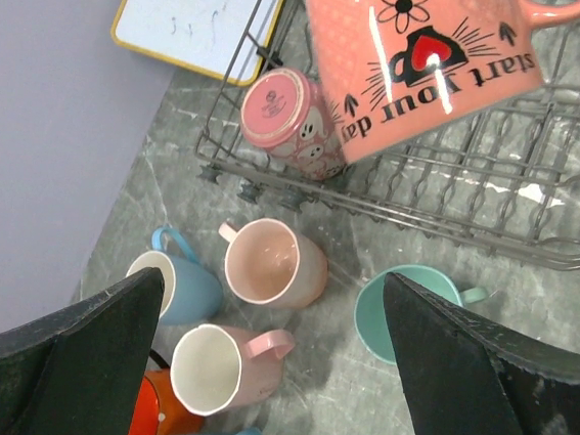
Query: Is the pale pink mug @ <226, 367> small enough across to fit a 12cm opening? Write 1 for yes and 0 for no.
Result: 1
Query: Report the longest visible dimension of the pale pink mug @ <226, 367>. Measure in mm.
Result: approximately 115mm
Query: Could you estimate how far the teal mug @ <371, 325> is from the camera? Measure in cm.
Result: approximately 38.2cm
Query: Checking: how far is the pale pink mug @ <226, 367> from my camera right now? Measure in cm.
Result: approximately 45.4cm
